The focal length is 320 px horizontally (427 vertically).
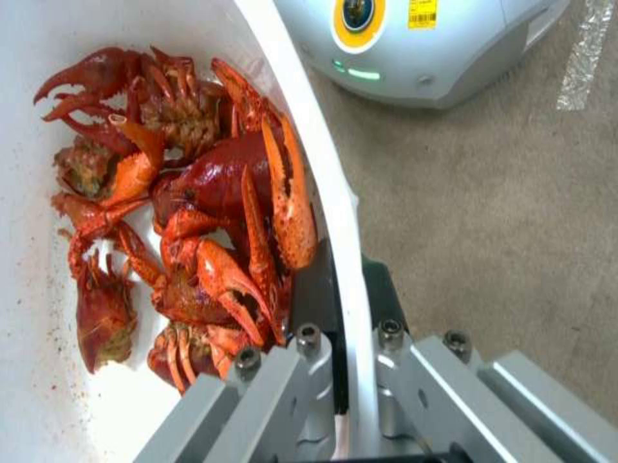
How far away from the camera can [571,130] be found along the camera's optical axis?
1.918ft

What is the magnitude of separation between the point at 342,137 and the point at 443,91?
0.905 ft

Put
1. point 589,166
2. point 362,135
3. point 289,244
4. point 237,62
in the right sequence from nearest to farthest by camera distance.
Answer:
point 289,244
point 237,62
point 589,166
point 362,135

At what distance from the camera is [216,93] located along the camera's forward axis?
0.551 ft

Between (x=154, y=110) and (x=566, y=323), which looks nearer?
(x=154, y=110)

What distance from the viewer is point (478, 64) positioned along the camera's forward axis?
0.51m

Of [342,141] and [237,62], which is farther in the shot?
[342,141]

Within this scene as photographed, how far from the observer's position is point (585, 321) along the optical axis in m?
0.57

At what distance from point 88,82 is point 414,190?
65.0 centimetres

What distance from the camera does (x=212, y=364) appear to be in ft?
0.54

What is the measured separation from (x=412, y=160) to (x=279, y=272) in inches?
25.07

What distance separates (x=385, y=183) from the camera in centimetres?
73.8

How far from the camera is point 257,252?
140 mm

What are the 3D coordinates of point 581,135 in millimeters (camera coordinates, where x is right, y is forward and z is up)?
(506, 578, 136)

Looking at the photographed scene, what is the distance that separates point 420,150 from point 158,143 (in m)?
0.64

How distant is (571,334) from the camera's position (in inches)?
22.79

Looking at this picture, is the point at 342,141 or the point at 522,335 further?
the point at 342,141

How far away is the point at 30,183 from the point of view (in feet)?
0.58

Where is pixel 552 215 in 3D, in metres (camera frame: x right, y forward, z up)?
(0.467, 0.599, 0.025)

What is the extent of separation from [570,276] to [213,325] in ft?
2.25

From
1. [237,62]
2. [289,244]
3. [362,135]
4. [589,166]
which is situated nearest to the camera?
[289,244]

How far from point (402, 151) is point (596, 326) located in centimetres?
43.6

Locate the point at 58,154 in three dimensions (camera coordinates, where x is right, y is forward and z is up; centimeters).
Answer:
(-14.5, 17.9, 3.4)
